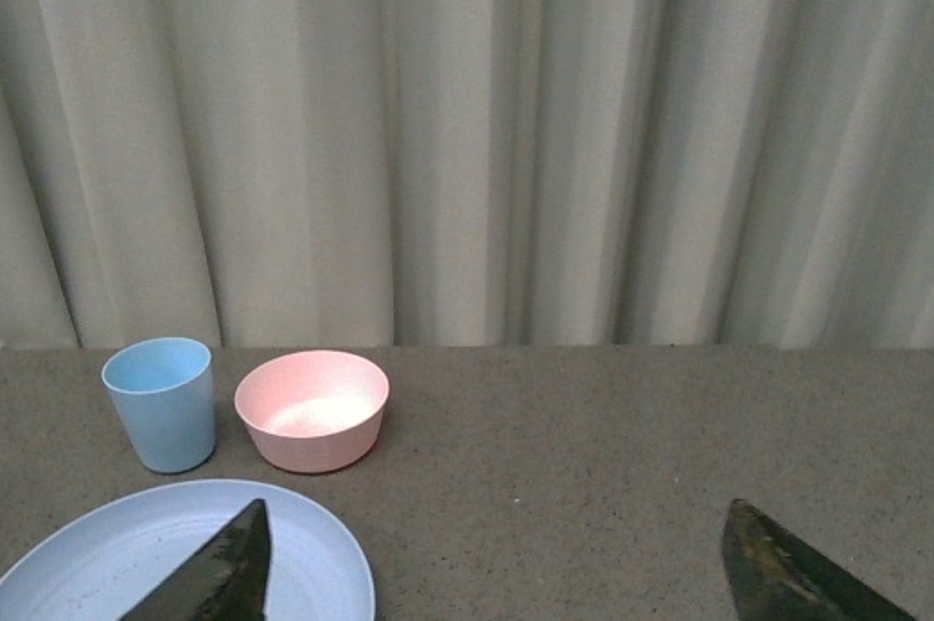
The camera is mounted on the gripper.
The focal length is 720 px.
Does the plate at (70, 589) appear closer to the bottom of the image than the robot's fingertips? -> Yes.
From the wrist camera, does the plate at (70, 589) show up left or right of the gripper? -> Left, I think.
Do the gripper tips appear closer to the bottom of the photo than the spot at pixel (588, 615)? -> No.
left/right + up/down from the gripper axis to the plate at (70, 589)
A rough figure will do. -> It's 22 cm to the left and 27 cm down in the gripper's frame.
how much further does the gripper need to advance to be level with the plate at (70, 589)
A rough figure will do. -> Around 22 cm to go.
